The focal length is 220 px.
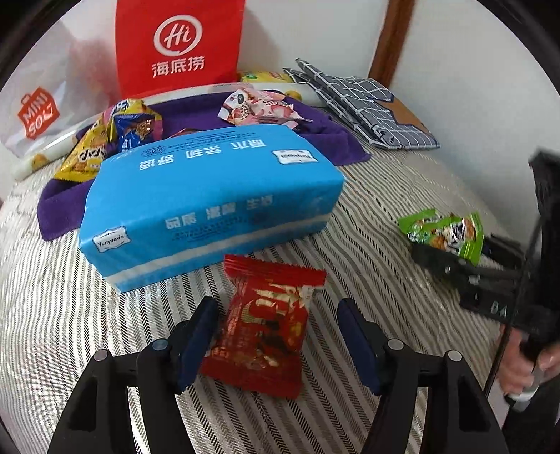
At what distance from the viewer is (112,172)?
10.2 centimetres

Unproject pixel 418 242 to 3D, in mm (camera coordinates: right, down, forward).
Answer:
(115, 11, 156)

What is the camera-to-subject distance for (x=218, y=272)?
0.436 feet

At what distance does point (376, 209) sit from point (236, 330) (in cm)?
17.4

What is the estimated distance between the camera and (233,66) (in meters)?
0.325

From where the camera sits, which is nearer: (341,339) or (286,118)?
(341,339)

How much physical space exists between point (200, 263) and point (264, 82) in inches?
14.95

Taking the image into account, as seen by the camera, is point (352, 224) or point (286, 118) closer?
point (352, 224)

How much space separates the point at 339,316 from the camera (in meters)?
0.105

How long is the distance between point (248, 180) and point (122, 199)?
6.7 cm

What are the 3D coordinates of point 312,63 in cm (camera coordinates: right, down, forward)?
(9.0, -45.4, 47.6)

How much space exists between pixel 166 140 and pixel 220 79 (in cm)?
30.5

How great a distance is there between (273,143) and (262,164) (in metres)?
0.027

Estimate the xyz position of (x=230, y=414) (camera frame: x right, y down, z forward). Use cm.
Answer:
(-2.5, 9.4, 7.8)

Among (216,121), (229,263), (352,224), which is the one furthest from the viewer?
(216,121)

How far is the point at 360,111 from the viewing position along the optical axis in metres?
0.312

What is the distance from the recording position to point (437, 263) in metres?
0.134

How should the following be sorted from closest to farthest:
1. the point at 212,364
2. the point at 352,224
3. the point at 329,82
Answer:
the point at 212,364 → the point at 352,224 → the point at 329,82

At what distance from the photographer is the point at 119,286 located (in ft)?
0.342

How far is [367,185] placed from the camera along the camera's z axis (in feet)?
0.752

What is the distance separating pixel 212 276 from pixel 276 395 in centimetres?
8.0

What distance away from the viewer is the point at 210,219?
4.13 inches

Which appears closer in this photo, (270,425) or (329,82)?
(270,425)
